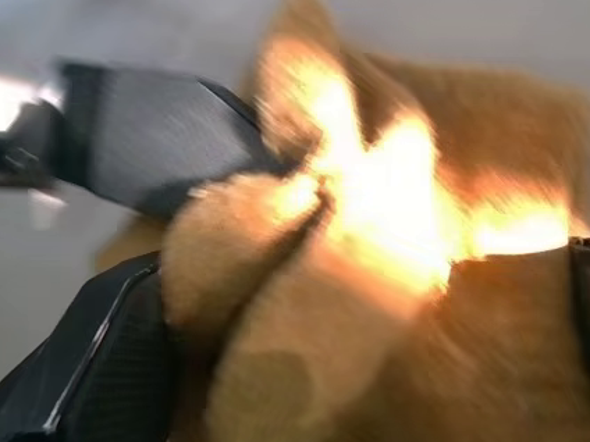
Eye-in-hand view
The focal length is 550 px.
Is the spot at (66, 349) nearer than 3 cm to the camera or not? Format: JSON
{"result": false}
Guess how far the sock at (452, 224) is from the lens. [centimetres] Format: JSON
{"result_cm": 9.3}
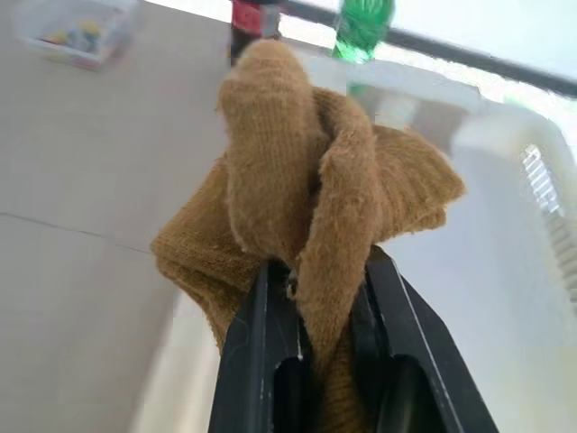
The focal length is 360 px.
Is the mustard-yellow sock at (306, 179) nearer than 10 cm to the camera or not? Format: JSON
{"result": true}
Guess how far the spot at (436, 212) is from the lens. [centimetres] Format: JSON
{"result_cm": 9.6}
